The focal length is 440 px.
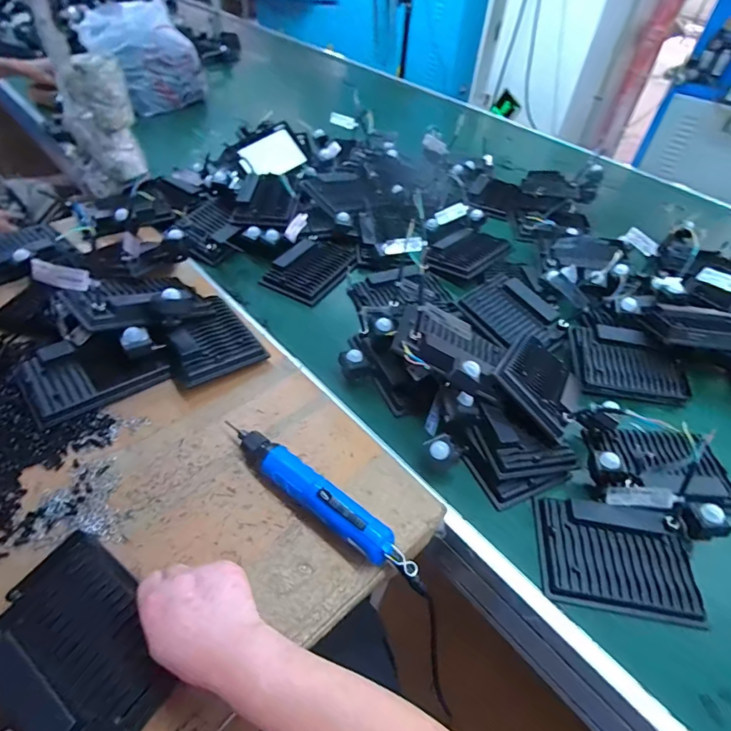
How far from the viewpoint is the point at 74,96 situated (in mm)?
864

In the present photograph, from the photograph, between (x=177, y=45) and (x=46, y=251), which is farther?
(x=177, y=45)

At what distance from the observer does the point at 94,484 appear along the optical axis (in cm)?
54.1

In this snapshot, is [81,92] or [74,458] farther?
[81,92]

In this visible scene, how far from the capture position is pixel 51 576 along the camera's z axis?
43.8 cm

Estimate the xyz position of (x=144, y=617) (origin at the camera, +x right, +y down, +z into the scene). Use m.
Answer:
(-0.180, 0.205, 0.361)

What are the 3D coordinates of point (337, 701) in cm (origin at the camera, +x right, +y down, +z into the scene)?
(-2.0, 24.1, 31.9)

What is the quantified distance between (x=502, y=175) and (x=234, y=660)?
138.1 centimetres

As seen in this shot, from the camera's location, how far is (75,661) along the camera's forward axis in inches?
15.45

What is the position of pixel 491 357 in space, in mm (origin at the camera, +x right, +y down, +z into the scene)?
(190, -11, 671)

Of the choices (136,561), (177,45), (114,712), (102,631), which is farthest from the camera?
(177,45)

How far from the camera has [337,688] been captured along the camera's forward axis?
0.324 m

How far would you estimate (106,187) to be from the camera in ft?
3.217

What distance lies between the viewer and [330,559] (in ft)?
1.637

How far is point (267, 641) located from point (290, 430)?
0.960 ft

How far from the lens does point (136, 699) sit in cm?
37.8

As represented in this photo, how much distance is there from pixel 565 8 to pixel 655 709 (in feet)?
9.319

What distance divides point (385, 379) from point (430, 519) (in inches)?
9.38

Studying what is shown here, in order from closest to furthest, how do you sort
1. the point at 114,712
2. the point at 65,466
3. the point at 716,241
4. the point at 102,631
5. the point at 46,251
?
1. the point at 114,712
2. the point at 102,631
3. the point at 65,466
4. the point at 46,251
5. the point at 716,241

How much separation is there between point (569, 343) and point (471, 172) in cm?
64.0

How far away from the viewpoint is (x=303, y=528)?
1.710 ft

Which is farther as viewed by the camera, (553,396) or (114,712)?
(553,396)

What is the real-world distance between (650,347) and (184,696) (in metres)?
0.807
